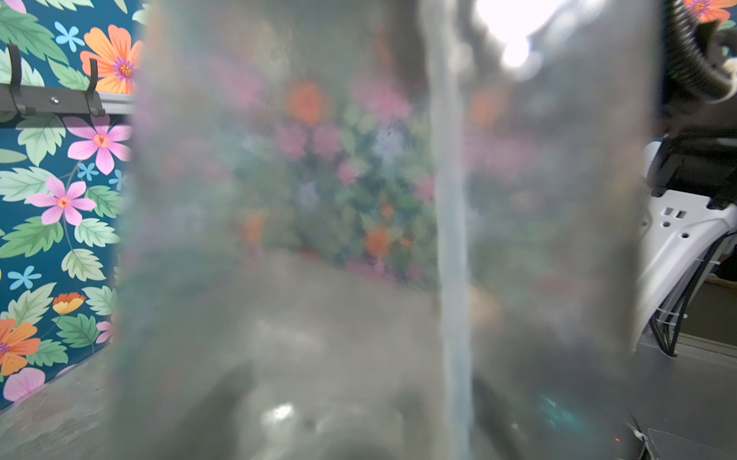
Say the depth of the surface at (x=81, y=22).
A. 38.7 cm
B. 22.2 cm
A
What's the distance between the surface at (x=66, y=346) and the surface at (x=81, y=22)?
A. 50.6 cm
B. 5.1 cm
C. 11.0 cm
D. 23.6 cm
A
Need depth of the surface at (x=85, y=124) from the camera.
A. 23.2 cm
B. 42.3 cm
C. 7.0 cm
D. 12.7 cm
B
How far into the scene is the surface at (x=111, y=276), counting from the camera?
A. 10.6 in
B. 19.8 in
B
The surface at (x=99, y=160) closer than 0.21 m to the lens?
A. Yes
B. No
B
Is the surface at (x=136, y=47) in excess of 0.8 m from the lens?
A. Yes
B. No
B
